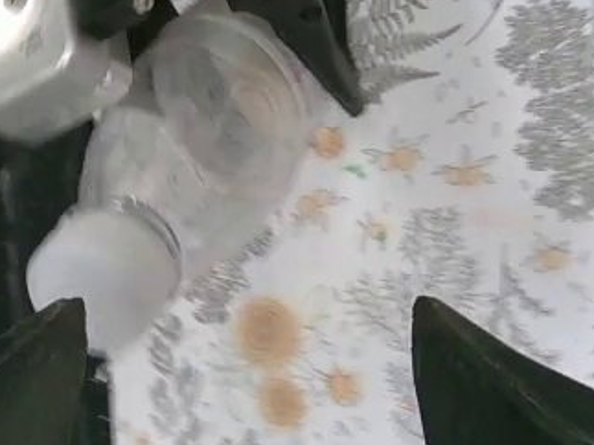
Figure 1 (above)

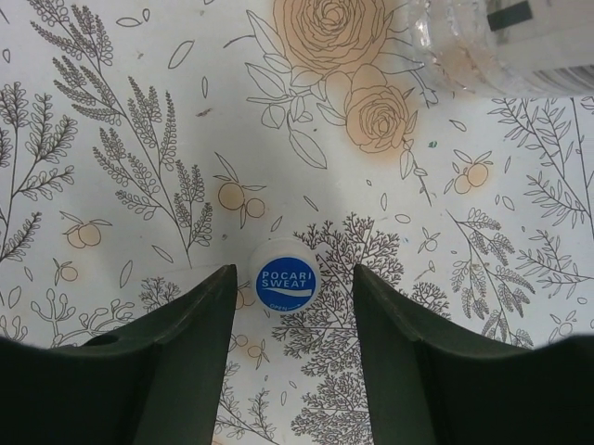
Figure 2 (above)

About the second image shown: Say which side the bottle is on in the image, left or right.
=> Right.
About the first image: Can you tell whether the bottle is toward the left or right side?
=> Left.
